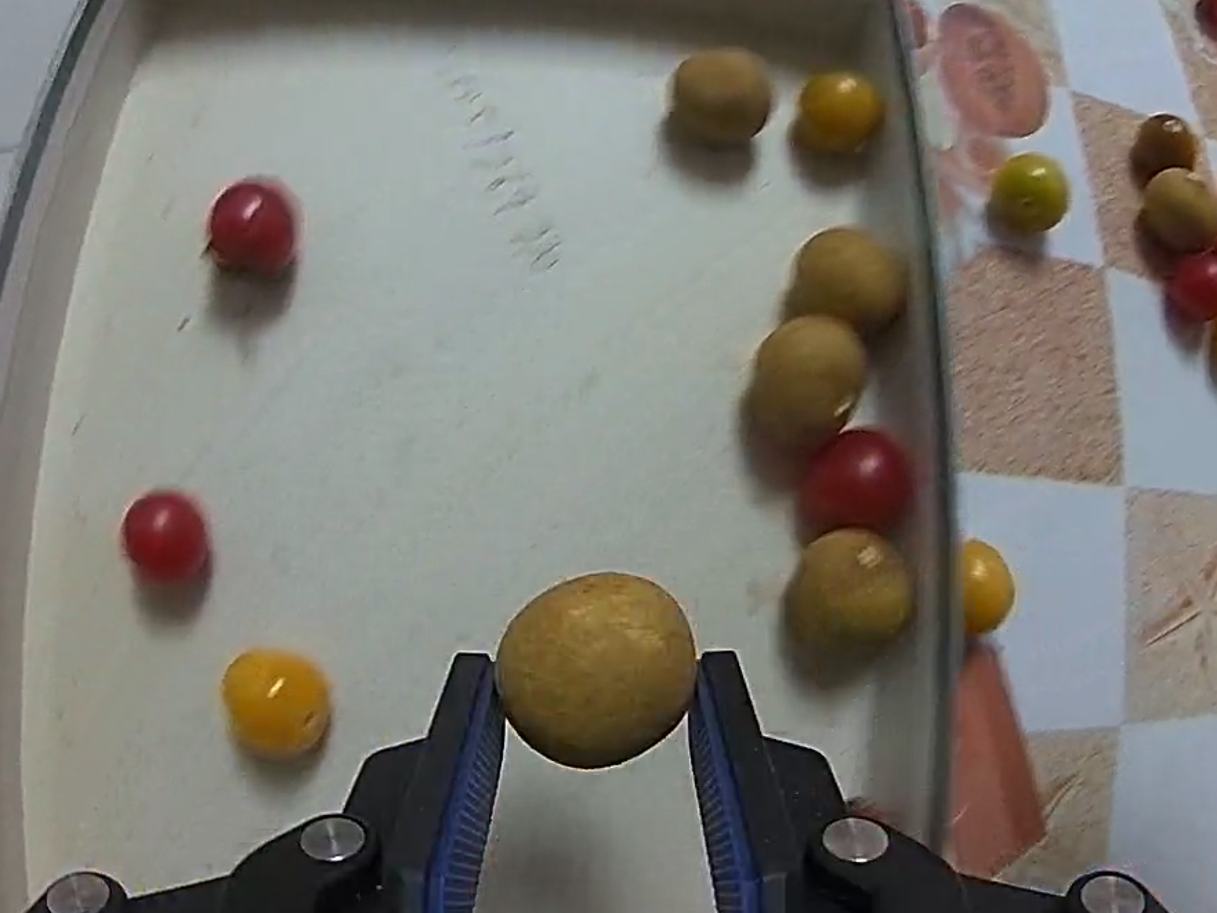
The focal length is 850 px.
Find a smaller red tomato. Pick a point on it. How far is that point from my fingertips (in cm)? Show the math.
Where the fingertips would meet: pixel (594, 678), depth ≈ 13.1 cm
Smaller red tomato: pixel (861, 471), depth ≈ 17.8 cm
Forward = object depth − fingertip depth = 17.8 − 13.1 = 4.7 cm
Right of the fingertips ≈ 5.7 cm
Down from the fingertips ≈ -3.1 cm
Distance = √(forward² + right² + down²) = √(4.7² + 5.7² + (-3.1)²) = 8.0 cm
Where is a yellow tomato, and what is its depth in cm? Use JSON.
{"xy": [270, 689], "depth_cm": 15.5}
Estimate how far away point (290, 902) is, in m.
0.07
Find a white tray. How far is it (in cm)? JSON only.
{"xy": [485, 397], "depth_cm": 18.8}
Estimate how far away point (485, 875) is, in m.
0.17
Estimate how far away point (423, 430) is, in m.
0.18
